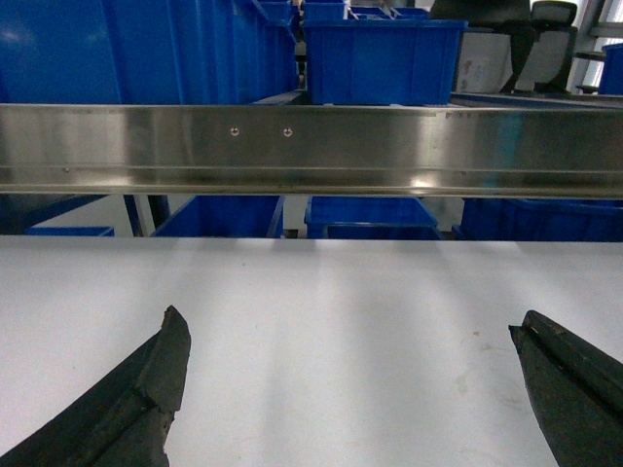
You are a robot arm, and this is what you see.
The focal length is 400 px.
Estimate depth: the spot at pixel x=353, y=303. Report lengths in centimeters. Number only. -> 42.3
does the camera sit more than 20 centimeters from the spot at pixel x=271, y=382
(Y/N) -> Y
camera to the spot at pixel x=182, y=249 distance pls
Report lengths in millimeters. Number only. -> 505
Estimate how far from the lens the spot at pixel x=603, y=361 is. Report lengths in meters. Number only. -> 0.078
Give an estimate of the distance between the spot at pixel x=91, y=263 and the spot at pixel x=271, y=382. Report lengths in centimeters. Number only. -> 29.8
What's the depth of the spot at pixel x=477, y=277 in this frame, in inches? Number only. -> 18.4
